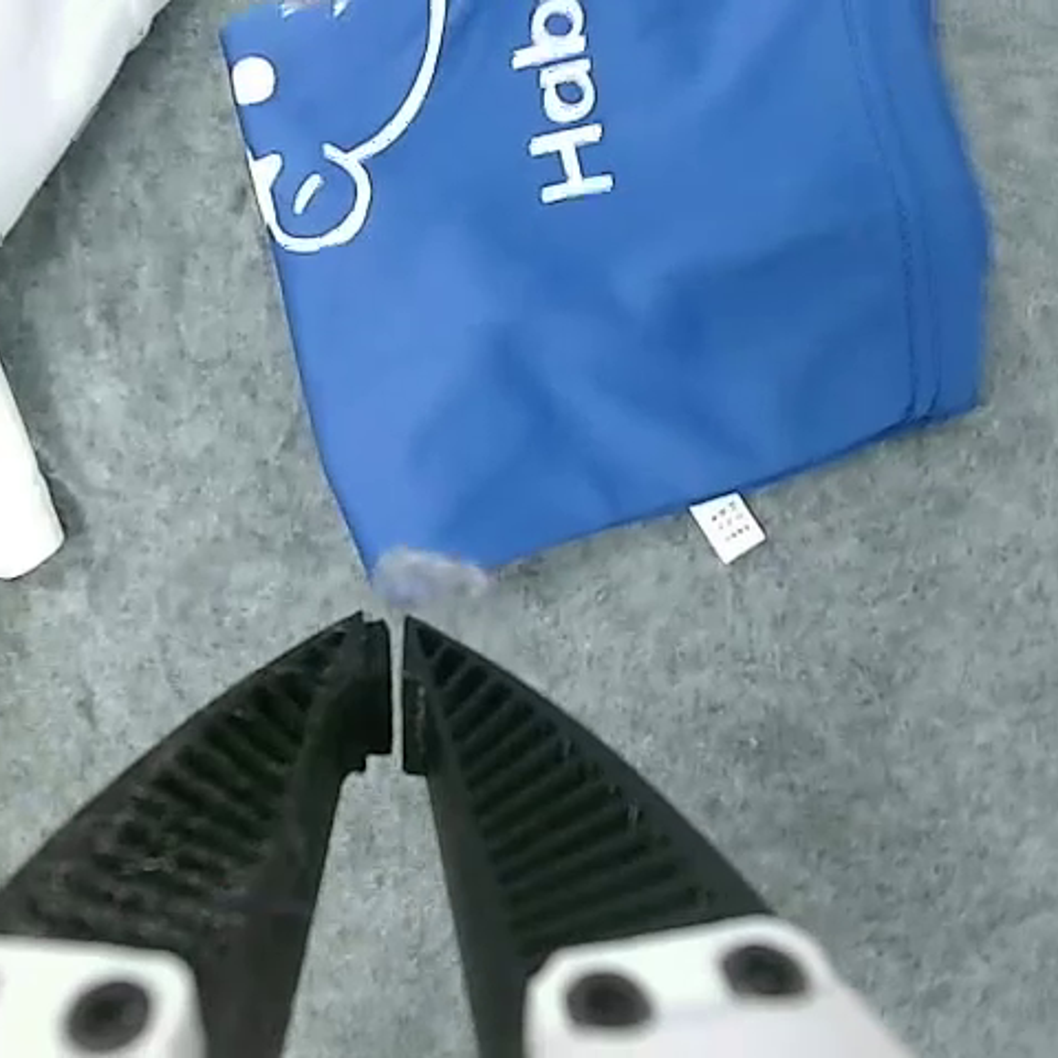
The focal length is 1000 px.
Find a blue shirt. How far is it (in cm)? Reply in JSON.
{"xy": [638, 289], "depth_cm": 25.7}
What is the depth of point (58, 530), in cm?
27.0
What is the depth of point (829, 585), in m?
0.281
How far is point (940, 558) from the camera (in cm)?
28.3
